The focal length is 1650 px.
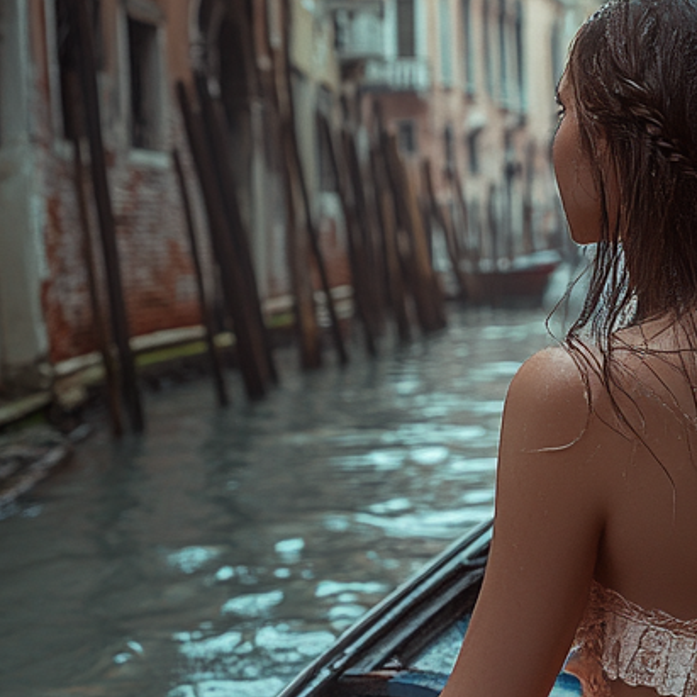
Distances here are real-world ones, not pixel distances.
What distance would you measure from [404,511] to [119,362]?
9.62 ft

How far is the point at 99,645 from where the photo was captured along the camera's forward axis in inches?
193

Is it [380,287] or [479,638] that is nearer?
[479,638]

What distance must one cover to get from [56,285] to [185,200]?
1.70 meters

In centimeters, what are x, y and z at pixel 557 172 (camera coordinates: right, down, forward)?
(20, -17, 155)

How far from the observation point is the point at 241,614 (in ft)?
17.3

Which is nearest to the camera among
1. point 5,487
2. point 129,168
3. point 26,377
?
point 5,487

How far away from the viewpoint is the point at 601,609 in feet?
4.85

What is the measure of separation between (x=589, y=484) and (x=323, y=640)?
3667 millimetres

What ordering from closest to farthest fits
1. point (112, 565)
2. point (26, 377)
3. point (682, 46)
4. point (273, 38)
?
1. point (682, 46)
2. point (112, 565)
3. point (26, 377)
4. point (273, 38)

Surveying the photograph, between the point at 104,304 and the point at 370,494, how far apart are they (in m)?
3.73

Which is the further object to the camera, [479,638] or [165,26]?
[165,26]

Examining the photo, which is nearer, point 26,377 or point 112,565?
point 112,565

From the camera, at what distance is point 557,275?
37.0 m

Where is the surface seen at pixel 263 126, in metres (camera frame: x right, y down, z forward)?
(-0.72, -1.93, 14.75)

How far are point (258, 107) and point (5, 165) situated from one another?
585 cm

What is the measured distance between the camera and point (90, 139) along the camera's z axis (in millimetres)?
8736

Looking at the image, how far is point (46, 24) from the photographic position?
9753 mm

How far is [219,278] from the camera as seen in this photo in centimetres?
1104

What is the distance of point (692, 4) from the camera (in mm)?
1363

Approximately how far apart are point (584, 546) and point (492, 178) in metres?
37.0

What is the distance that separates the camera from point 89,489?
7650 mm

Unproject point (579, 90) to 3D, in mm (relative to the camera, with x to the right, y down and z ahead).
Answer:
(199, -222, 1426)
